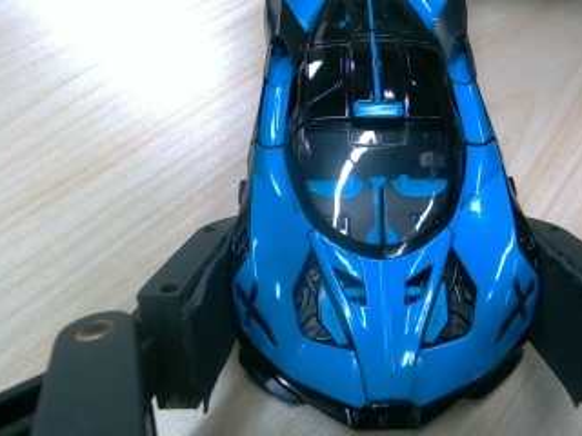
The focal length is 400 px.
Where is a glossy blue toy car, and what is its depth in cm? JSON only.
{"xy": [384, 258], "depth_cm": 7.8}
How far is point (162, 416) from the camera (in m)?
0.08
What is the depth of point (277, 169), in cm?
8.8
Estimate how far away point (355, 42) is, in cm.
9.4
